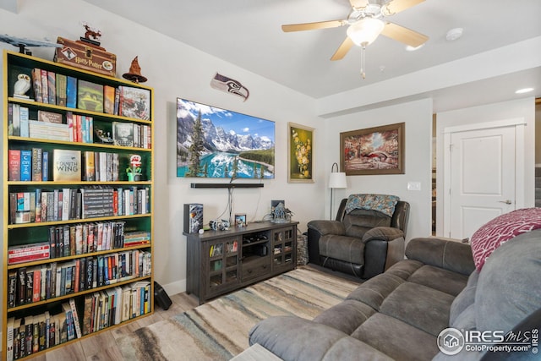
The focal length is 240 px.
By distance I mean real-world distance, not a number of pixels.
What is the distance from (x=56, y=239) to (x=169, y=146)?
1223mm

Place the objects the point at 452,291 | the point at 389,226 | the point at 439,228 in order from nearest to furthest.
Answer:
the point at 452,291 → the point at 389,226 → the point at 439,228

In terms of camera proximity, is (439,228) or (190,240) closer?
(190,240)

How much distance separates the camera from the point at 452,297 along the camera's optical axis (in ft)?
4.65

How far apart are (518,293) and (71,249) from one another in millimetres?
2405

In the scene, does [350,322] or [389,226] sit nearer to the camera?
[350,322]

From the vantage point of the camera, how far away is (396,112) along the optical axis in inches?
146

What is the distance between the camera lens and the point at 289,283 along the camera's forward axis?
2770 mm

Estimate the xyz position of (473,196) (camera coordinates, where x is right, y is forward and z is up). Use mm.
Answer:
(3226, 3762, -255)

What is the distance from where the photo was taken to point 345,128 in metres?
4.29

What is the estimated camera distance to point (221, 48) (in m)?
2.71

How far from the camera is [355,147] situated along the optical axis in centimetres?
412

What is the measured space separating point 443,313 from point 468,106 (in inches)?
153

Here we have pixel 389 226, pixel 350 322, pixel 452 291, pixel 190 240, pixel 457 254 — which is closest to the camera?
pixel 350 322

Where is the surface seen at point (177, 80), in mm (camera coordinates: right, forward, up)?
(-1007, 2580, 1085)

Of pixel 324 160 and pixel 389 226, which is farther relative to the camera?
pixel 324 160

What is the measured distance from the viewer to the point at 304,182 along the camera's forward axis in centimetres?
407

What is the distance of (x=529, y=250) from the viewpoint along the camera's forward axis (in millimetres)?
645

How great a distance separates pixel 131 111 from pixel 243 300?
2.04m

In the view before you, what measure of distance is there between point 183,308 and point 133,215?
3.26 feet

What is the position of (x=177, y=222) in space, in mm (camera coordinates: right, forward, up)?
(-999, 2559, -456)

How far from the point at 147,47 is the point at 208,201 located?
1708 mm

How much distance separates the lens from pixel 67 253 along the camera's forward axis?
174cm
